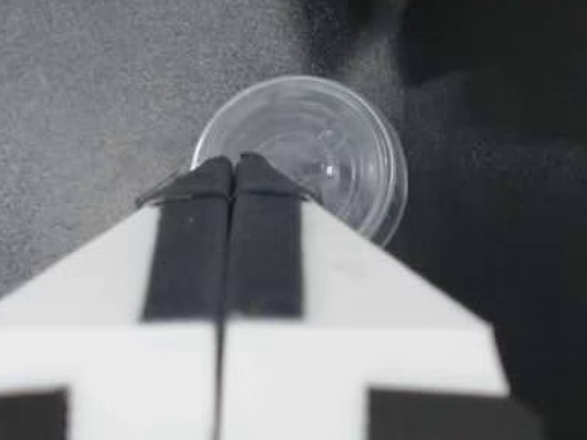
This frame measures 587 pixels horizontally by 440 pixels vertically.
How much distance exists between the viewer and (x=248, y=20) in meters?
0.255

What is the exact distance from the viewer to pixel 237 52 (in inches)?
9.97

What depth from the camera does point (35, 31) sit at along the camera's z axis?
0.270m

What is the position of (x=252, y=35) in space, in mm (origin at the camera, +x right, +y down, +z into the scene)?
(-11, -48, 254)

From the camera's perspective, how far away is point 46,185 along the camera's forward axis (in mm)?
255

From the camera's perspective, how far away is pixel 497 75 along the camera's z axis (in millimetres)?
238

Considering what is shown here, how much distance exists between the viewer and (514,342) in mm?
220

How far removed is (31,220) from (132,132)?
1.40 inches

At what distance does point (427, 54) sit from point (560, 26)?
32 millimetres

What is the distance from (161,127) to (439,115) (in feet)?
0.233

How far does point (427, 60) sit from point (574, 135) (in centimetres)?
3.9

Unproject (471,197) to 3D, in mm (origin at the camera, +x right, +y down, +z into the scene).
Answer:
(41, -5, 231)

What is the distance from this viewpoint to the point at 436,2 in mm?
246

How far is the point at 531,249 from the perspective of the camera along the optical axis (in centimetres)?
22.5

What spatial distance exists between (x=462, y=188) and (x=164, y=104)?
0.263ft

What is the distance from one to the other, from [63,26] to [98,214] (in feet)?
0.190

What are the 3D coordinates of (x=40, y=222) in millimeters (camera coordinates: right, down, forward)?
(-66, 1, 253)

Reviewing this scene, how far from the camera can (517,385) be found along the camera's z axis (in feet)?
0.715
